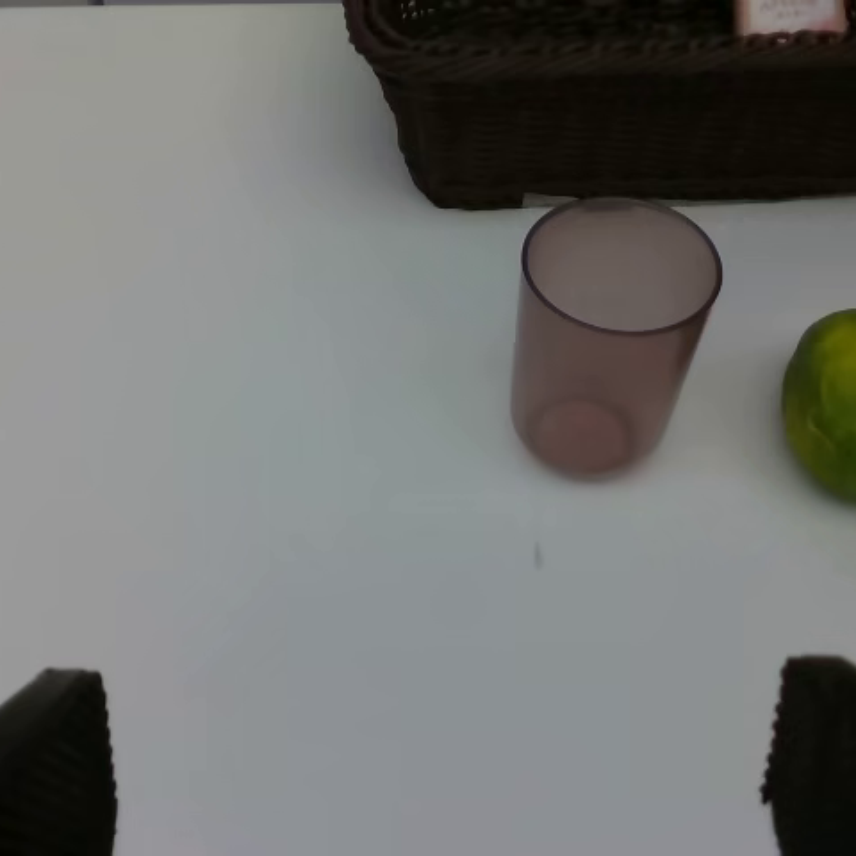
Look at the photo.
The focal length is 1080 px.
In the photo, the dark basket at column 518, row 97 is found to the right of the gripper.
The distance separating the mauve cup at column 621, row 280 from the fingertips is 29.3 centimetres.
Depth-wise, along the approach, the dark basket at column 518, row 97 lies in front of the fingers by 38.0 centimetres.
